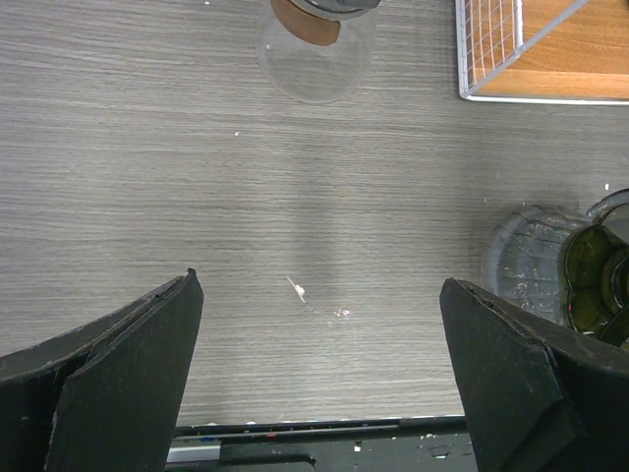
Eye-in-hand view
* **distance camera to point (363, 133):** 332 millimeters
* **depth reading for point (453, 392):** 334 millimeters
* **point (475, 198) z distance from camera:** 341 millimeters
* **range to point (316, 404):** 322 millimeters
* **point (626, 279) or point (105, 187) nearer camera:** Point (626, 279)
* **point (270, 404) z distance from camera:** 319 millimeters
